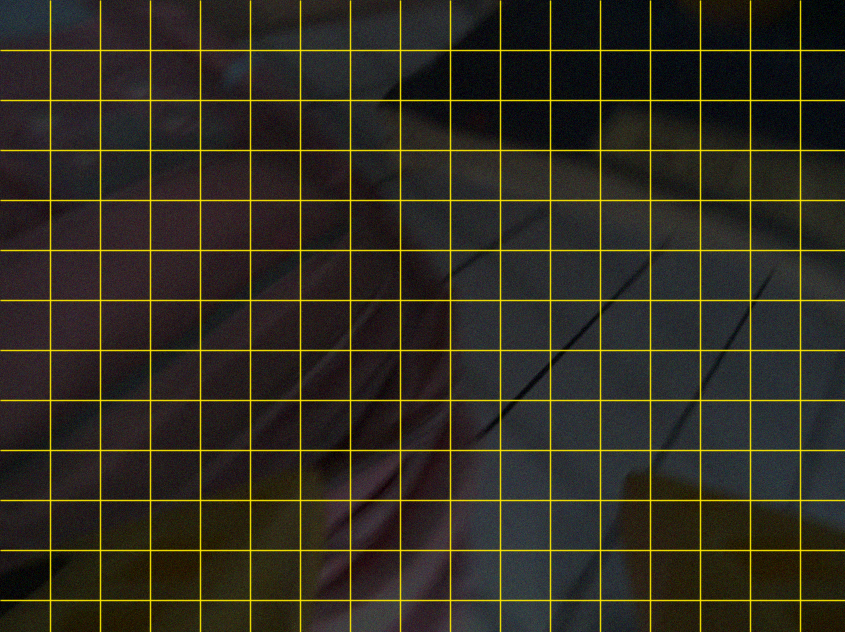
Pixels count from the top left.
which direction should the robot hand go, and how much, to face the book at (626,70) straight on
2.3 in to the right and 2.0 in up.

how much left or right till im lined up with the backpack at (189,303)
5.2 in to the left.

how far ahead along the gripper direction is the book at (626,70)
6.4 in.

